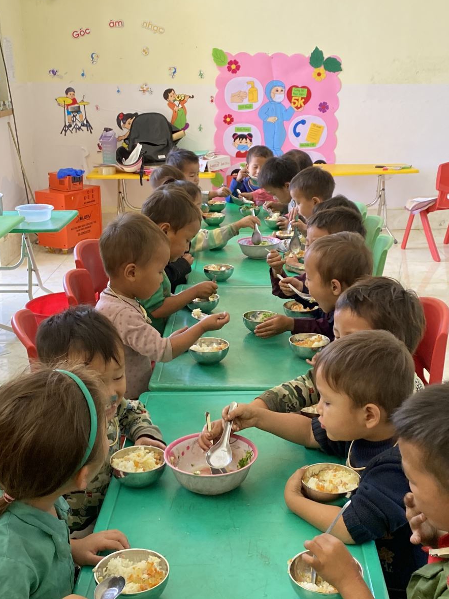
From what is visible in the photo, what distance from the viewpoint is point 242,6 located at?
6042 mm

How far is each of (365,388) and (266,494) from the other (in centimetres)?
31

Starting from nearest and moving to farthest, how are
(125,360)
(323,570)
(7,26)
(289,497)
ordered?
(323,570) → (289,497) → (125,360) → (7,26)

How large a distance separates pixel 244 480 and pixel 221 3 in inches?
227

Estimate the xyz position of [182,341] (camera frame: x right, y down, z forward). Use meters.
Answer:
(-0.13, 0.13, 1.93)

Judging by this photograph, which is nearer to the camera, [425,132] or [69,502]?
[69,502]

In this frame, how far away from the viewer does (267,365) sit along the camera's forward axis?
190 cm

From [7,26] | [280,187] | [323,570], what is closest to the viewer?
[323,570]

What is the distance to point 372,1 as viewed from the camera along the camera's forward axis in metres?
6.08

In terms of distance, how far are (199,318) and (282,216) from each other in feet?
6.50

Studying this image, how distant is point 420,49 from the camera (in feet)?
20.6

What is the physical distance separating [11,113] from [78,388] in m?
5.31

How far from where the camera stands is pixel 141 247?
1.94 meters

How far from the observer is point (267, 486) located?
4.28ft

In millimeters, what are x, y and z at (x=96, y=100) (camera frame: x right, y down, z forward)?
(-1313, -2047, 6238)

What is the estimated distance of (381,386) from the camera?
1229 mm

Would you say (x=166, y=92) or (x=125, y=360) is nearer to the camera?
(x=125, y=360)

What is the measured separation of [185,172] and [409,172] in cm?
302

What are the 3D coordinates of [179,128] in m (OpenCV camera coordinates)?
(-0.47, -1.78, 6.32)

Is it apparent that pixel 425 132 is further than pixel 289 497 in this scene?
Yes

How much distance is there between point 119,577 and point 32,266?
143 inches

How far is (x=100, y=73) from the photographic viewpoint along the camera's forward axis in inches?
242

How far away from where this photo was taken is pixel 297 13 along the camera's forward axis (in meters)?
6.09
